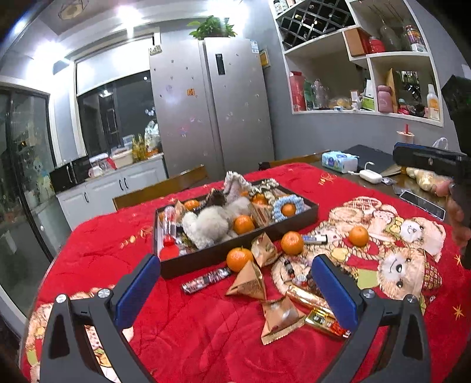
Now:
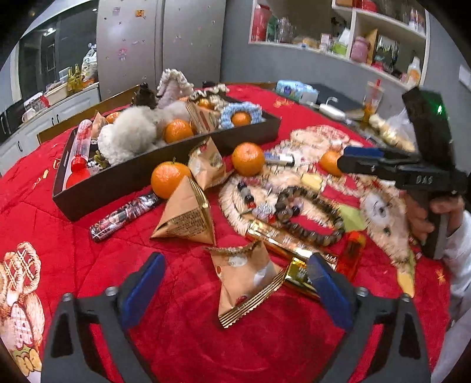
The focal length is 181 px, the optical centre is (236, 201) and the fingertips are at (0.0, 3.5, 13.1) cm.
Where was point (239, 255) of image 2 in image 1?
[276, 303]
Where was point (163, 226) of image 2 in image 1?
[234, 288]
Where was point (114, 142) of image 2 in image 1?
[198, 231]
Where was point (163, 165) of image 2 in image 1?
[235, 250]
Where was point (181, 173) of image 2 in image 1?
[247, 257]
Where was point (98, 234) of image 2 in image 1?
[188, 290]
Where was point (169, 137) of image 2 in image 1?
[238, 229]
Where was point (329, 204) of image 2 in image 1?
[349, 271]
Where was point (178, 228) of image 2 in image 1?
[243, 290]
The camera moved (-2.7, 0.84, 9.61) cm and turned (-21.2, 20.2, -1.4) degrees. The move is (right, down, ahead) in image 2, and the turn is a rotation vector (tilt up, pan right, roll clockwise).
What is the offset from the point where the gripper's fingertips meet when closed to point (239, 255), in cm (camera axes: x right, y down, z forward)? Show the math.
Same point in image 1: (276, 303)
Lens distortion: too large to triangulate
Depth by eye ≈ 10.2 cm
Right of the camera = (x - centre x) * depth / focal length = (239 - 236) * 10.2 / 181 = 0.2 cm
Down from the camera = (y - centre y) * depth / focal length = (255 - 201) * 10.2 / 181 = 3.0 cm
From the fingertips = (right, down, depth) - fingertips = (0.2, 3.0, 10.2) - (0.0, 3.5, 13.1) = (0.2, -0.5, -2.9) cm
Between the fingers? maybe
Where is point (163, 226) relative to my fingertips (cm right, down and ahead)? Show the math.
Same point in image 1: (234, 288)
Lens distortion: small
With the camera's turn undone = (234, 288) rotated by (21.2, -20.2, 1.4) degrees = (169, 217)
Shift in y = 217 - 226 = -9 px, too small to triangulate
Depth by eye ≈ 12.8 cm
Right of the camera ≈ -5.5 cm
Down from the camera ≈ 1.9 cm
From the fingertips = (right, down, depth) - fingertips = (-5.5, 1.9, 12.8) - (0.0, 3.5, 13.1) = (-5.5, -1.6, -0.3) cm
Between the fingers? no
